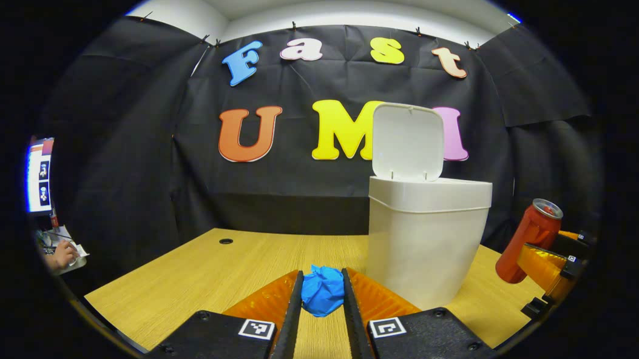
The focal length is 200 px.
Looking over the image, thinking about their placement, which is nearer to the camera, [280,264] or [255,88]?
[280,264]

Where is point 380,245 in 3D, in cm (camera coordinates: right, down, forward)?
(9.8, 11.9, 28.5)

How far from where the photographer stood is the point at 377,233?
1.008 feet

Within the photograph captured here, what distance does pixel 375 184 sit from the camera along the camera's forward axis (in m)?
0.318

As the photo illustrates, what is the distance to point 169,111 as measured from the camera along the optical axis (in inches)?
26.93

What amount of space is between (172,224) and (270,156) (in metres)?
0.604

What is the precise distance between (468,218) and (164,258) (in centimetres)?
72.0

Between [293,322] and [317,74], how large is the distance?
0.956 meters

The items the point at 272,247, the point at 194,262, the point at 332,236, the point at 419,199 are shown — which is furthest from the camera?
the point at 332,236

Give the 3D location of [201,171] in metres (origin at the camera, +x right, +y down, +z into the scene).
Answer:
(-0.523, -0.046, 0.745)

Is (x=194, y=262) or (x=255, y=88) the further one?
(x=255, y=88)

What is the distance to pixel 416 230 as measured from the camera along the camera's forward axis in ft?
0.717

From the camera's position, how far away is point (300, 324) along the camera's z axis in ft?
0.784

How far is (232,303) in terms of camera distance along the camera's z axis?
0.898 feet

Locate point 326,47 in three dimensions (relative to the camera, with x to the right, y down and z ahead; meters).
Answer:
(0.033, -0.793, 0.799)

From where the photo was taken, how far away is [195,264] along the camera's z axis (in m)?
0.398

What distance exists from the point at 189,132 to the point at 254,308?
951mm

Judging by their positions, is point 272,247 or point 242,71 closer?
point 272,247

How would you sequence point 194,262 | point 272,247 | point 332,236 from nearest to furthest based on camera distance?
point 194,262 < point 272,247 < point 332,236

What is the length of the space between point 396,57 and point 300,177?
2.941ft

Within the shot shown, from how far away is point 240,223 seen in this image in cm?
74.6

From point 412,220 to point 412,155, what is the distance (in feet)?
0.787

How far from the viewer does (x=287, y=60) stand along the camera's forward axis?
0.789 metres
